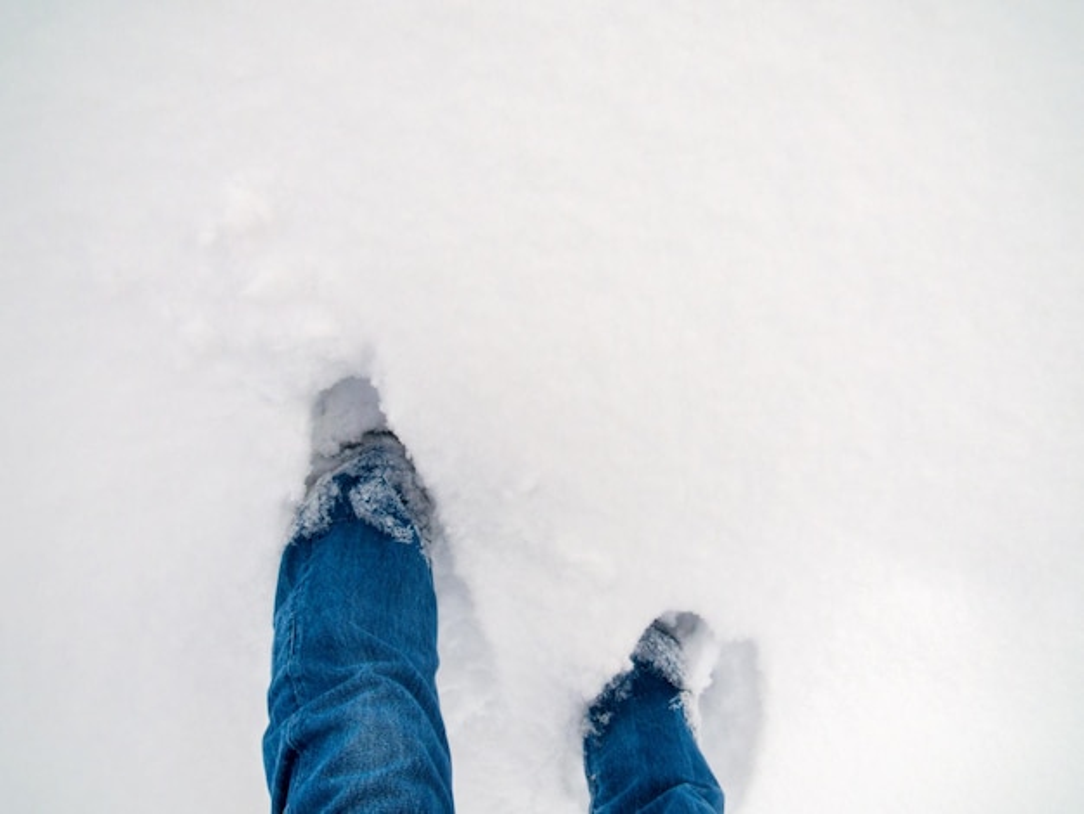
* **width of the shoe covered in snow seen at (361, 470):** 13 centimetres
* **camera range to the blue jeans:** 75 centimetres
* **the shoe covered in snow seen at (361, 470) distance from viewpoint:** 88 centimetres
